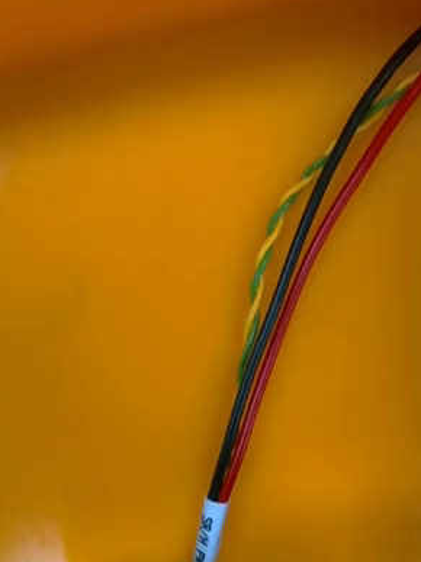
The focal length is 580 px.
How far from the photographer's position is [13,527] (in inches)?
4.19

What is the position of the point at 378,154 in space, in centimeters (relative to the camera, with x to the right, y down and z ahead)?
(2.8, -2.1, 9.7)

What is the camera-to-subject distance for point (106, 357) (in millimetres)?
101

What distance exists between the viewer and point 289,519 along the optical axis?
10.8 cm

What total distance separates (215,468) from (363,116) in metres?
0.065

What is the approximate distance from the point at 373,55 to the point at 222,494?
0.079m

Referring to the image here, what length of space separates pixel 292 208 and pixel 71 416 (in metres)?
0.054

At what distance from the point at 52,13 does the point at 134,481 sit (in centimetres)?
7.9

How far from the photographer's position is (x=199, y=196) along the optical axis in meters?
0.097

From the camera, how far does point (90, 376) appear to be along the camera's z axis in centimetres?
10.2

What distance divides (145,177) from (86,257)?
0.66 inches

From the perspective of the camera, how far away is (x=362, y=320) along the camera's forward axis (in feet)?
0.333

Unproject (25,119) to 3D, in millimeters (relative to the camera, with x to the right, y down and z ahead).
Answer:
(-29, -25, 95)

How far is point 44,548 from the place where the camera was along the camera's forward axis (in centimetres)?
10.7

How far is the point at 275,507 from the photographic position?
0.107 metres

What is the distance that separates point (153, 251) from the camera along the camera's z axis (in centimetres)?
9.9

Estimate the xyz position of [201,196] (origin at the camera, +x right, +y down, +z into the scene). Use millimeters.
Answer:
(-2, -14, 97)

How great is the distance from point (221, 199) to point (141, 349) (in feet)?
0.096
